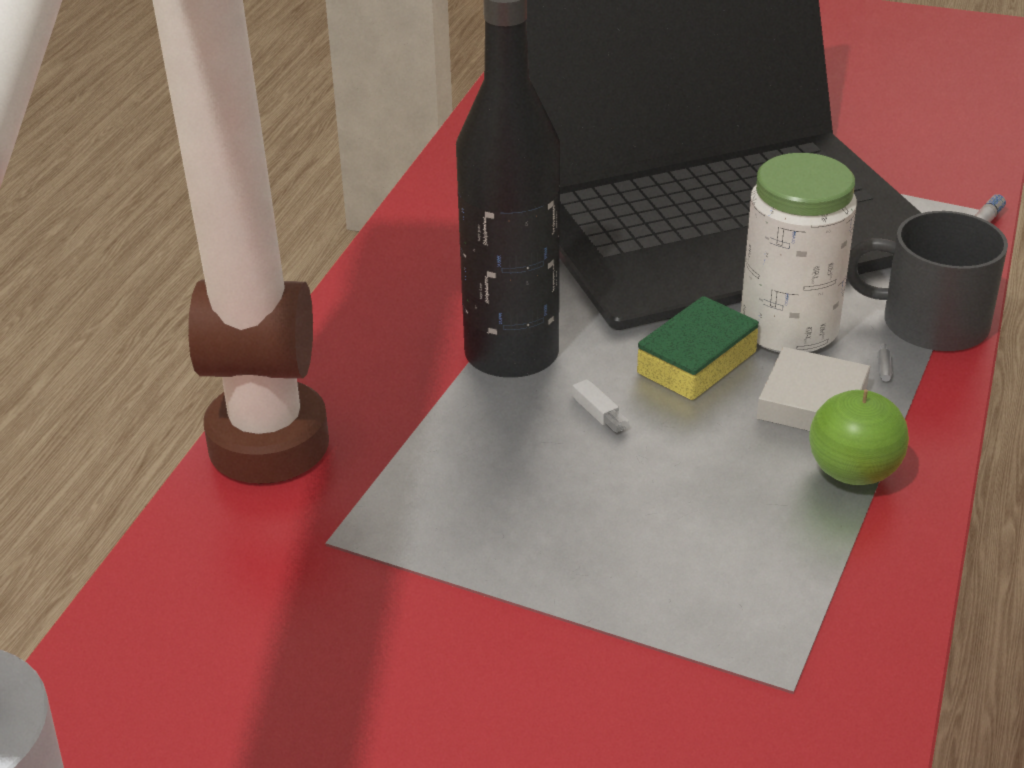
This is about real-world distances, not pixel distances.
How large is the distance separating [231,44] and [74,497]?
5.451 feet

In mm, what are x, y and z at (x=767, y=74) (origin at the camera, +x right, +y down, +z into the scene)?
(241, -291, 1473)

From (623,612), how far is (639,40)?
61.7cm

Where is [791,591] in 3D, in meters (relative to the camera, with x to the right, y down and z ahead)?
(0.185, 0.137, 1.033)

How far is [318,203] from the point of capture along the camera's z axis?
3.163 m

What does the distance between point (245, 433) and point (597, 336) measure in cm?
30.6

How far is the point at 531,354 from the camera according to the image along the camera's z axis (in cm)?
121.4

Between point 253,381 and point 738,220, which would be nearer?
point 253,381

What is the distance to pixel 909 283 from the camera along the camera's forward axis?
48.22 inches

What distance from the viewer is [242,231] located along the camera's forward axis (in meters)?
1.012

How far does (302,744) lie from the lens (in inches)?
37.05

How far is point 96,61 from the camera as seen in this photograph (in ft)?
12.123

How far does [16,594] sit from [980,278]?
158.7 centimetres

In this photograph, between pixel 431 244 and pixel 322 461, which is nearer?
pixel 322 461

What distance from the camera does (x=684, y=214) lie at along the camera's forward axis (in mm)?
1390

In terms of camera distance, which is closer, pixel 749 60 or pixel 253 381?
pixel 253 381

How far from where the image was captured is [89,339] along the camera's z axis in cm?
280.0
